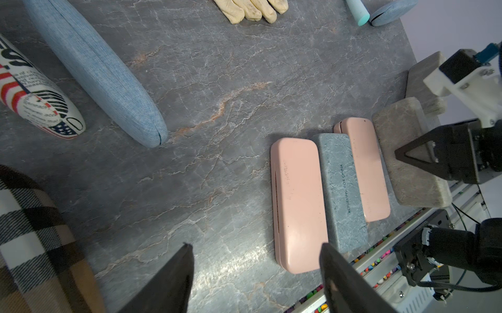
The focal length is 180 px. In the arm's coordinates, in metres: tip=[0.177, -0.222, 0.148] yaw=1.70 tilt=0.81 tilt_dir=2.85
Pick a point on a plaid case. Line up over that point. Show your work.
Plaid case: pixel (47, 282)
Spot straight below the gripper: (209, 225)
Offset right in the image ≈ -0.115 m
Offset up in the image ≈ -0.023 m
Image right, in the arm's axes = (cos(yaw), sin(yaw)) = (cos(1.70), sin(1.70)) = (-0.129, 0.992)
Image up, in the arm's axes = (-sin(yaw), cos(yaw)) = (-0.992, -0.129)
Move = offset right * image right + offset up * image up = -0.115 * (-0.129, 0.992) + (-0.023) * (-0.992, -0.129) = (0.038, -0.111) m
Target = tip + move = (0.177, -0.222) + (0.038, -0.111) = (0.215, -0.333) m
Length of the move = sqrt(0.038^2 + (-0.111)^2) = 0.117 m
Lined up before the move (within 0.02 m)? 0.117 >= 0.02, so no
